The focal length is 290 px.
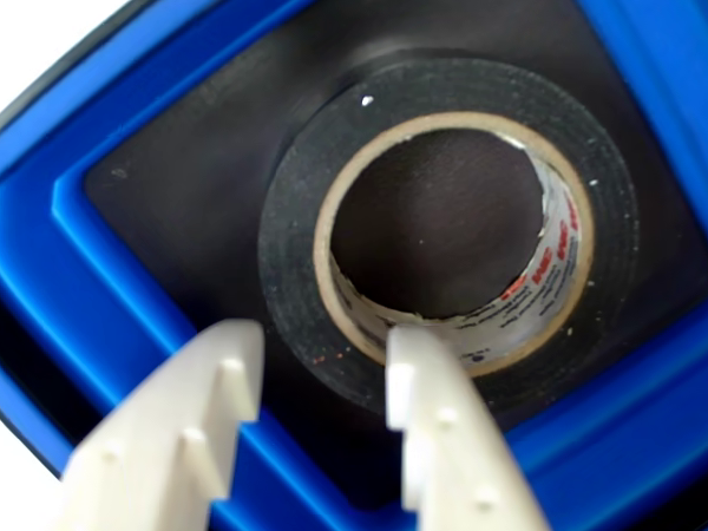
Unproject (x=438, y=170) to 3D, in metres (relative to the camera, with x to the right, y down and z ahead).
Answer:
(0.037, -0.042, 0.130)

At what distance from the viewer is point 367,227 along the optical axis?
0.134 meters

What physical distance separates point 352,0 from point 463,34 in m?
0.047

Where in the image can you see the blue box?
(24, 270)

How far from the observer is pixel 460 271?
0.141 metres

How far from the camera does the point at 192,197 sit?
4.94 inches

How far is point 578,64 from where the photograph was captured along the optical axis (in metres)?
0.126

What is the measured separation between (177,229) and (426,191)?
4.47 inches

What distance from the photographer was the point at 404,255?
0.138m

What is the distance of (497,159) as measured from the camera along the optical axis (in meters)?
0.131

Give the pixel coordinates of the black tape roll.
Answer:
(444, 87)

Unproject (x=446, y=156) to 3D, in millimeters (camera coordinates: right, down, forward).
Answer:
(40, -47, 129)

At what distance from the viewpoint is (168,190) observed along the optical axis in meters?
0.124

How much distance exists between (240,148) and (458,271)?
0.114 metres

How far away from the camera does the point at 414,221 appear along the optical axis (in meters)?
0.135
